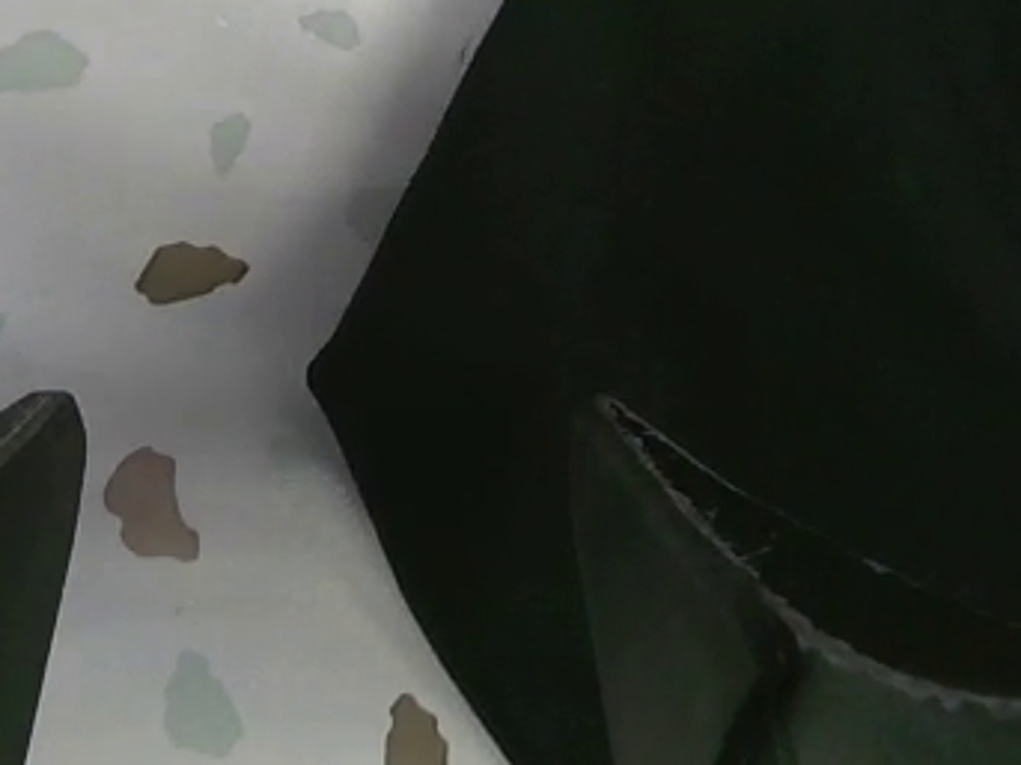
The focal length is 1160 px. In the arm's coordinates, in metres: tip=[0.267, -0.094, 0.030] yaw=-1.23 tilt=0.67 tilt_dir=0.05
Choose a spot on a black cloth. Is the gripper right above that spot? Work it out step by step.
Black cloth: pixel (879, 141)
Spot straight below the gripper: (291, 360)
Offset right in the picture ≈ 0.089 m
Offset up in the picture ≈ 0.031 m
Picture right, in the arm's axes = (cos(yaw), sin(yaw)) = (cos(-1.23), sin(-1.23)) = (0.334, -0.942)
Picture up, in the arm's axes = (-sin(yaw), cos(yaw)) = (0.942, 0.334)
Move = offset right × picture right + offset up × picture up = 0.089 × (0.334, -0.942) + 0.031 × (0.942, 0.334) = (0.059, -0.073) m
Goal = tip + move = (0.267, -0.094) + (0.059, -0.073) = (0.326, -0.167) m
Length of the move = √(0.059² + (-0.073)²) = 0.094 m
Lined up (within 0.02 m)? 0.094 ≥ 0.02, so no
